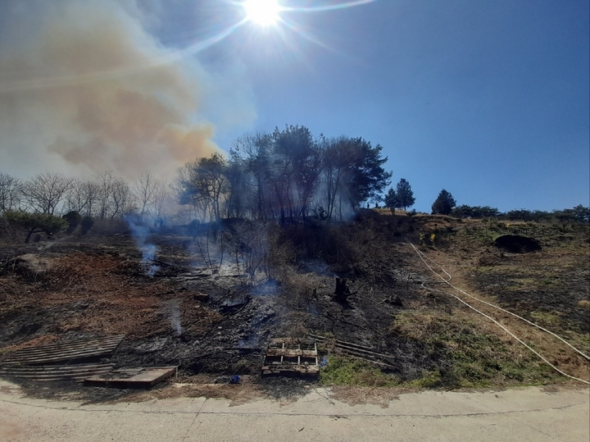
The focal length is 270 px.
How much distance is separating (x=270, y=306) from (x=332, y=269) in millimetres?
5776

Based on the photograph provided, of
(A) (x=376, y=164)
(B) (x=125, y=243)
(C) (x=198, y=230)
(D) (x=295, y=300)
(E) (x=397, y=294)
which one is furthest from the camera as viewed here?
(A) (x=376, y=164)

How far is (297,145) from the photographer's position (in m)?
19.4

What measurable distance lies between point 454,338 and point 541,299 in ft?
14.5

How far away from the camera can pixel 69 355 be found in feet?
16.2

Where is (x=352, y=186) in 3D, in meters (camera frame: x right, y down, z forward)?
(5.28, -3.15, 24.23)

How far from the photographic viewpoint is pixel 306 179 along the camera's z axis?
66.2 feet

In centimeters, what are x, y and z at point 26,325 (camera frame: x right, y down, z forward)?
(-628, 243, 620)

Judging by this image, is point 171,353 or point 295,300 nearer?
point 171,353

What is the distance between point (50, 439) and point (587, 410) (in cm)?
675

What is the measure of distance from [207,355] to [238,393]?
1.41 m

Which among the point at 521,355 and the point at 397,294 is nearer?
the point at 521,355

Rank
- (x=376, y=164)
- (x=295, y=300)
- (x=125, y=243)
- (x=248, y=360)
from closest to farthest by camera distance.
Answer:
(x=248, y=360) < (x=295, y=300) < (x=125, y=243) < (x=376, y=164)

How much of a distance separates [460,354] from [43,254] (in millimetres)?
12991

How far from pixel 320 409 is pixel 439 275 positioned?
10.1 m

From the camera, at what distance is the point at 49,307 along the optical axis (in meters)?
6.96

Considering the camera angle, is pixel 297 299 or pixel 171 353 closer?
pixel 171 353

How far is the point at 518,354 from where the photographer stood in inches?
205

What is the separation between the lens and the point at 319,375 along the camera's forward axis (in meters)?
4.34

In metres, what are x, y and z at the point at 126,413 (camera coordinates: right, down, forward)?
(-2.10, 2.40, 3.31)

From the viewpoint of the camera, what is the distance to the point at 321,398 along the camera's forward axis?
3713 millimetres

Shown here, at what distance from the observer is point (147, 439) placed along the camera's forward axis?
9.41 feet

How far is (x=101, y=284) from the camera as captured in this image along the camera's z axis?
853cm
